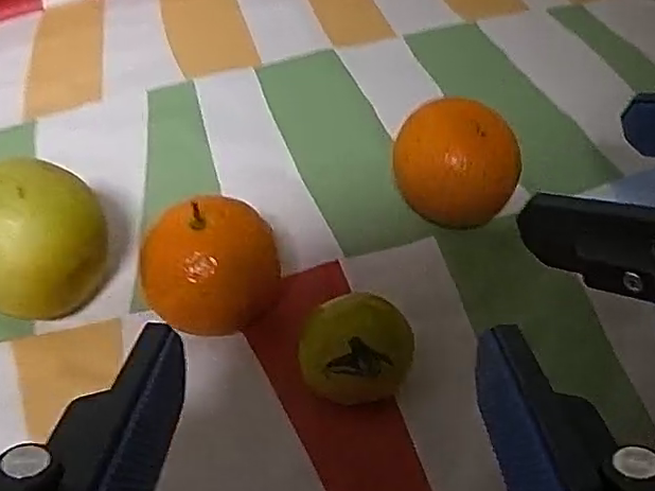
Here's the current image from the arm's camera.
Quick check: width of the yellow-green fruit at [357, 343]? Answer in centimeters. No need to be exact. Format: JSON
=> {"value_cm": 3}
